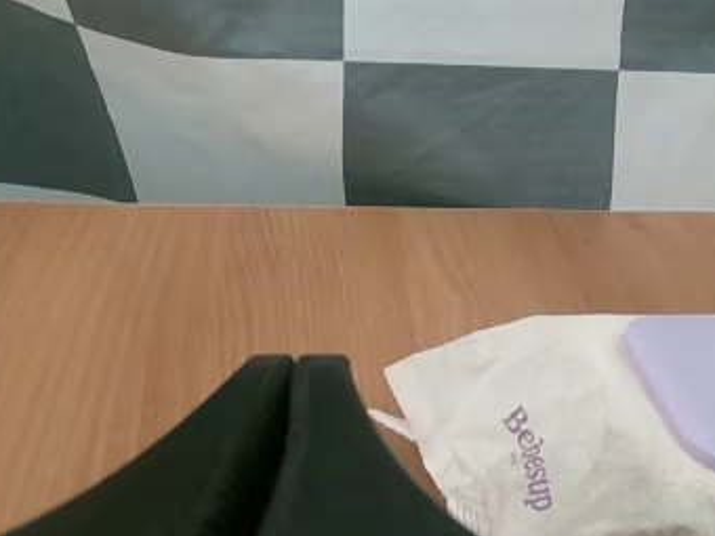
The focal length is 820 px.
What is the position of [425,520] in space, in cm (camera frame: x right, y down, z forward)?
(0.6, 2.3, 7.7)

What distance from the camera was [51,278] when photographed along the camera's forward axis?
388 millimetres

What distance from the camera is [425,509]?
0.079 m

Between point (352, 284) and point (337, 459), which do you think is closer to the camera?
point (337, 459)

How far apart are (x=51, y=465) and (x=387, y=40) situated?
0.877 ft

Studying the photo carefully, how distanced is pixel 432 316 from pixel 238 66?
17.3cm

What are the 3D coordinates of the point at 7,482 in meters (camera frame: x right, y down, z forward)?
(-0.120, 0.073, 0.287)

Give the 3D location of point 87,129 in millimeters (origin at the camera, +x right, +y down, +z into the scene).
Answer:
(-152, -79, 464)

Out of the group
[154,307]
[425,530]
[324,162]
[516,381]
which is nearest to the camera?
[425,530]

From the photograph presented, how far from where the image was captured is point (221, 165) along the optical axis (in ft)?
1.523

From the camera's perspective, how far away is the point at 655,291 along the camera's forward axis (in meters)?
0.399

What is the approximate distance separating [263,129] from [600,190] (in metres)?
0.194

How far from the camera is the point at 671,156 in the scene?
0.460m

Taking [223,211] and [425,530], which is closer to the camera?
[425,530]

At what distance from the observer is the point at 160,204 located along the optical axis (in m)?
0.449

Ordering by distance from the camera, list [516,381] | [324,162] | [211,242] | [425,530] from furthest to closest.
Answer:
[324,162], [211,242], [516,381], [425,530]

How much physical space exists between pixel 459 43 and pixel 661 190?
146 mm

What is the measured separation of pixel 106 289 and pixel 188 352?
6.3 cm

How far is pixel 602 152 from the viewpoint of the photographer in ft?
1.501

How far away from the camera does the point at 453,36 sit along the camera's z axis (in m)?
0.436

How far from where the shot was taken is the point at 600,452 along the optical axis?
0.226 meters

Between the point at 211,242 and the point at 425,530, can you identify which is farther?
the point at 211,242

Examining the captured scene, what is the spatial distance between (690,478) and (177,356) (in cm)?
21.2
